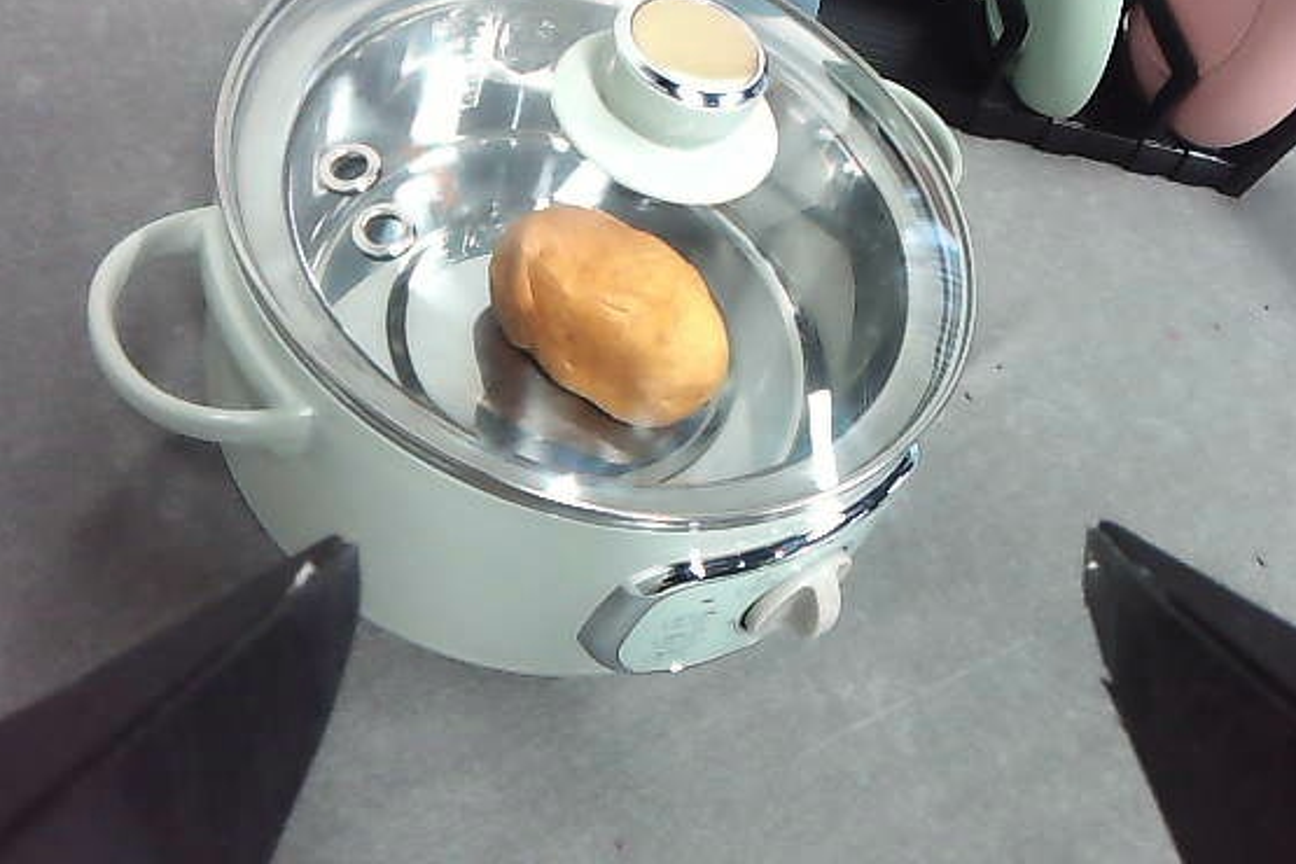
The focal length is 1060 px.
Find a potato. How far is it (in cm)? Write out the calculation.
Position in the image: (596, 297)
Edge pixels: (500, 246), (722, 379)
Apparent size = sqrt((722 - 500)^2 + (379 - 246)^2) = 259 px
True size: about 9.1 cm
Depth = focal length * true size / apparent size = 1060 * 9.1 / 259 = 37.2 cm
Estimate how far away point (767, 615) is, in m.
0.325
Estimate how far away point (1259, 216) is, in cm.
71.7
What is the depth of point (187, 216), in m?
0.299
